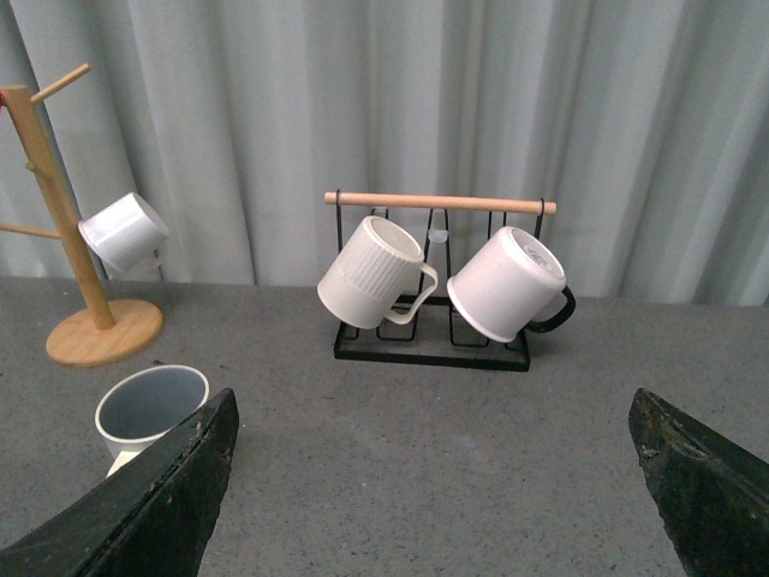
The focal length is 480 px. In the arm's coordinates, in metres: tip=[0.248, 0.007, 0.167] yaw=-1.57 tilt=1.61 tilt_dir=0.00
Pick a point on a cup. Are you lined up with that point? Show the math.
Cup: pixel (377, 263)
Going straight down, the gripper lands: below the picture
Offset right in the picture ≈ -0.020 m
Offset up in the picture ≈ 0.353 m
Picture right, in the arm's axes = (cos(yaw), sin(yaw)) = (cos(-1.57), sin(-1.57)) = (0.001, -1.000)
Picture up, in the arm's axes = (-sin(yaw), cos(yaw)) = (1.000, 0.001)
Move = offset right × picture right + offset up × picture up = -0.020 × (0.001, -1.000) + 0.353 × (1.000, 0.001) = (0.353, 0.020) m
Target = tip + move = (0.248, 0.007) + (0.353, 0.020) = (0.601, 0.027) m
Length of the move = √(0.353² + 0.020²) = 0.354 m
Lined up (within 0.02 m)? 0.354 ≥ 0.02, so no
